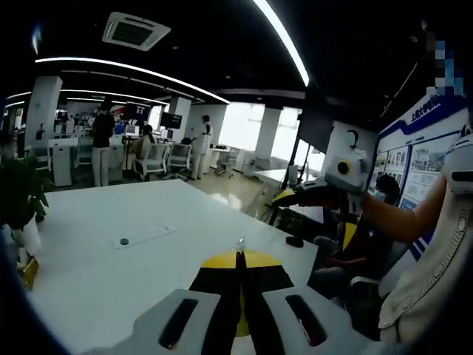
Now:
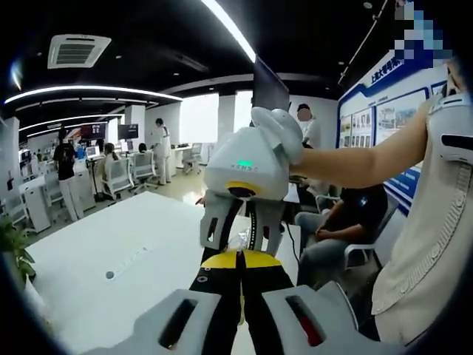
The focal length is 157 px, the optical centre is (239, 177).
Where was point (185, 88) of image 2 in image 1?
[234, 92]
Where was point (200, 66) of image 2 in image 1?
[253, 74]
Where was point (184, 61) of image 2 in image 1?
[238, 66]
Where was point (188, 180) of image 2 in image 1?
[218, 181]
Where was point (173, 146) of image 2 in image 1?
[211, 146]
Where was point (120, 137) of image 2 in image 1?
[161, 124]
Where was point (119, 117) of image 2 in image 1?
[163, 106]
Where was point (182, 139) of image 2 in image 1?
[221, 141]
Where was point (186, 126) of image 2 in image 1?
[228, 129]
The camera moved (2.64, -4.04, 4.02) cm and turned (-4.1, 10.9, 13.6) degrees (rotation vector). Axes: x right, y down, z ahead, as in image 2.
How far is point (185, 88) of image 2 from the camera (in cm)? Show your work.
Match in image 1: (234, 92)
Lens distortion: too large to triangulate
Estimated depth ≈ 425.8 cm
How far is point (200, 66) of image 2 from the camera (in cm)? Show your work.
Match in image 1: (253, 74)
Lens distortion: too large to triangulate
Estimated depth ≈ 305.6 cm
